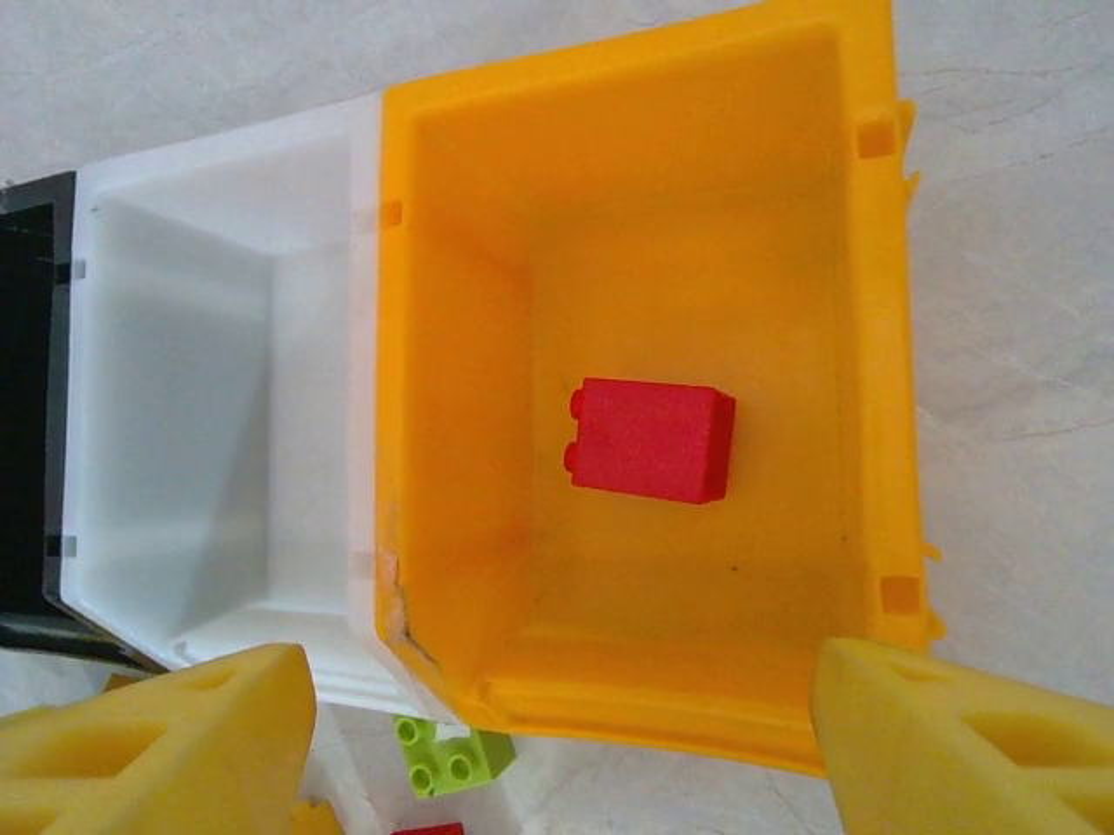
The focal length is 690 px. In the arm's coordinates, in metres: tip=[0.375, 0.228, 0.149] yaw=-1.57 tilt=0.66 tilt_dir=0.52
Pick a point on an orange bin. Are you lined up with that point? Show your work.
Orange bin: pixel (456, 348)
Spot straight below the gripper: (708, 570)
Gap right in the picture: about -0.059 m
Gap up in the picture: about 0.064 m
Picture right, in the arm's axes = (cos(yaw), sin(yaw)) = (cos(-1.57), sin(-1.57)) = (0.001, -1.000)
Picture up, in the arm's axes = (-sin(yaw), cos(yaw)) = (1.000, 0.001)
Move = gap right * picture right + gap up * picture up = -0.059 * (0.001, -1.000) + 0.064 * (1.000, 0.001) = (0.064, 0.059) m
Target = tip + move = (0.375, 0.228) + (0.064, 0.059) = (0.439, 0.287) m
Distance to move = sqrt(0.064^2 + 0.059^2) = 0.087 m
Lined up (within 0.02 m)? 0.087 >= 0.02, so no
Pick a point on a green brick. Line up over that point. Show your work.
Green brick: pixel (456, 759)
Spot straight below the gripper: (708, 570)
Gap right in the picture: about -0.081 m
Gap up in the picture: about -0.063 m
Picture right, in the arm's axes = (cos(yaw), sin(yaw)) = (cos(-1.57), sin(-1.57)) = (0.001, -1.000)
Picture up, in the arm's axes = (-sin(yaw), cos(yaw)) = (1.000, 0.001)
Move = gap right * picture right + gap up * picture up = -0.081 * (0.001, -1.000) + (-0.063) * (1.000, 0.001) = (-0.063, 0.081) m
Target = tip + move = (0.375, 0.228) + (-0.063, 0.081) = (0.312, 0.309) m
Distance to move = sqrt((-0.063)^2 + 0.081^2) = 0.103 m
Lined up before moving (within 0.02 m)? 0.103 >= 0.02, so no
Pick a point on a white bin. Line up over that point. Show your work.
White bin: pixel (192, 402)
Spot straight below the gripper: (708, 570)
Gap right in the picture: about -0.180 m
Gap up in the picture: about 0.058 m
Picture right, in the arm's axes = (cos(yaw), sin(yaw)) = (cos(-1.57), sin(-1.57)) = (0.001, -1.000)
Picture up, in the arm's axes = (-sin(yaw), cos(yaw)) = (1.000, 0.001)
Move = gap right * picture right + gap up * picture up = -0.180 * (0.001, -1.000) + 0.058 * (1.000, 0.001) = (0.058, 0.180) m
Target = tip + move = (0.375, 0.228) + (0.058, 0.180) = (0.433, 0.408) m
Distance to move = sqrt(0.058^2 + 0.180^2) = 0.189 m
Lined up before moving (within 0.02 m)? 0.189 >= 0.02, so no
